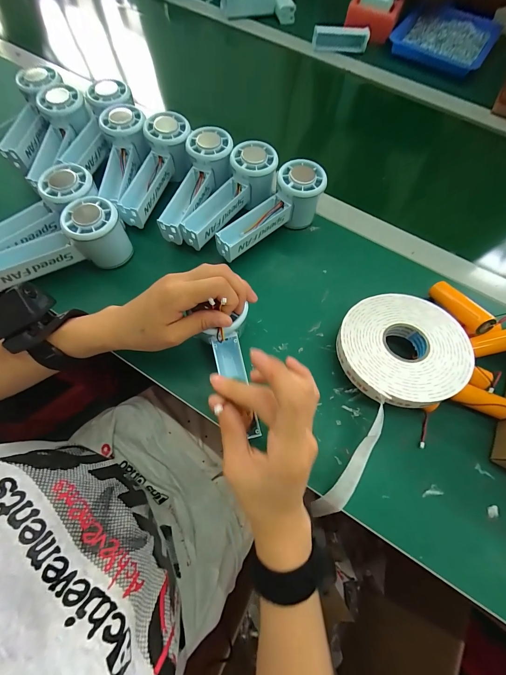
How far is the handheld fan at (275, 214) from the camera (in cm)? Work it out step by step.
Endpoints: (321, 167), (228, 262)
Physical size ≈ 16.0 cm
Size in pixels = √((321 - 228)² + (262 - 167)²) = 133 px
Focal length ≈ 280 px
Distance from the camera = focal length · physical size / size in pixels = 280 · 16.0 / 133 = 33.7 cm
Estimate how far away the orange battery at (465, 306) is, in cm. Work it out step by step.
Endpoints: (437, 282), (488, 331)
Physical size ≈ 7.7 cm
Size in pixels = √((488 - 437)² + (331 - 282)²) = 71 px
Distance from the camera = focal length · physical size / size in pixels = 280 · 7.7 / 71 = 30.4 cm
